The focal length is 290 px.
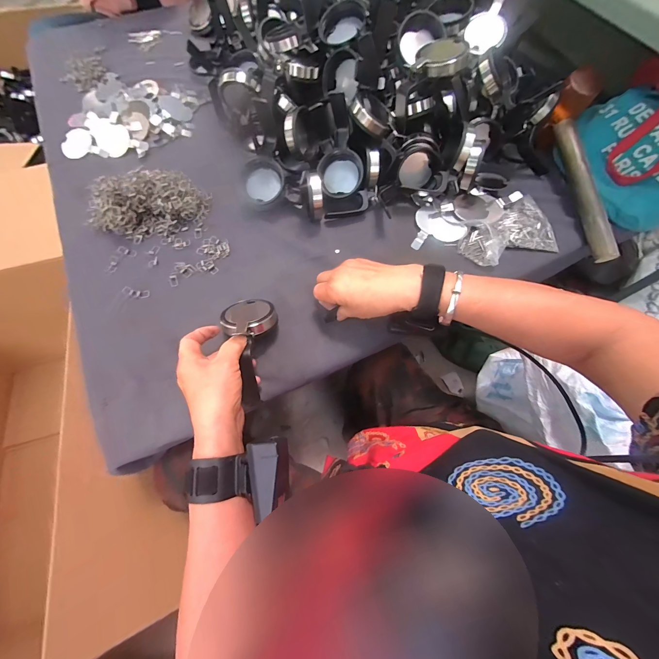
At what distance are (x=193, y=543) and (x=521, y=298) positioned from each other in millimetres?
379

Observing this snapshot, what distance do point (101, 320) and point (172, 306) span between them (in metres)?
0.090

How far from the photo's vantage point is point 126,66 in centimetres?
60.7

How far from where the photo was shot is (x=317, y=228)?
0.467 meters

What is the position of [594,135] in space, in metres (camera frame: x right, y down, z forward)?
(0.423, -0.309, 0.467)

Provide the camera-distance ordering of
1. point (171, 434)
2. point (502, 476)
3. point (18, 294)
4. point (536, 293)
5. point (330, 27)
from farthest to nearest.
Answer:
point (18, 294) > point (330, 27) > point (171, 434) > point (536, 293) > point (502, 476)

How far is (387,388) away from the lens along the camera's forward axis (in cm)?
45.1

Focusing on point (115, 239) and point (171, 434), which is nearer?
point (171, 434)

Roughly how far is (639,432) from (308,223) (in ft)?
1.451

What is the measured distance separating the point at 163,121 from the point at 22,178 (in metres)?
0.793

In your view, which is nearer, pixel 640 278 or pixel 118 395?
pixel 118 395

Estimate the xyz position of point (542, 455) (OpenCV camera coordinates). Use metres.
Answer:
(0.164, 0.097, 0.226)

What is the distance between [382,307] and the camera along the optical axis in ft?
1.087

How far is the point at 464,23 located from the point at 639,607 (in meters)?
0.689

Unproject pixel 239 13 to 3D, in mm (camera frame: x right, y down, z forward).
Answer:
(-183, -647, 599)

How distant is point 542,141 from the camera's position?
0.515 m

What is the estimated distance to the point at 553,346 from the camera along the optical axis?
292 millimetres

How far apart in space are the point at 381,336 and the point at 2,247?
46.69 inches

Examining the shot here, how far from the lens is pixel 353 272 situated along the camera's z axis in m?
0.340

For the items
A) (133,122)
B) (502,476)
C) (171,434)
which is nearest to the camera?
(502,476)

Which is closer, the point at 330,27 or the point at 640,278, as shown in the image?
the point at 330,27

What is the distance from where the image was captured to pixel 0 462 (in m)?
0.770

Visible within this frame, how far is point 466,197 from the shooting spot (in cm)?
46.4
